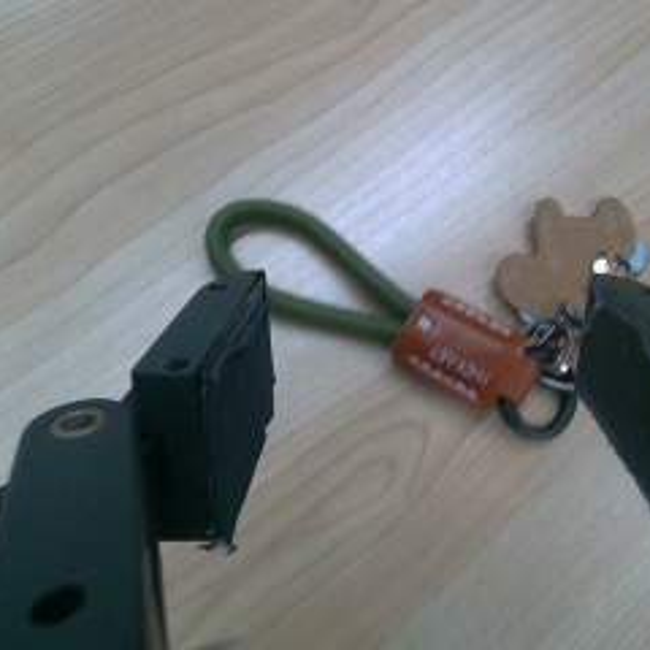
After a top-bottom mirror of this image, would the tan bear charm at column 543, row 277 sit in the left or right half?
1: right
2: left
1
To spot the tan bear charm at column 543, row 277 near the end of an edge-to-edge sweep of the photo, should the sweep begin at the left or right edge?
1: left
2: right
1
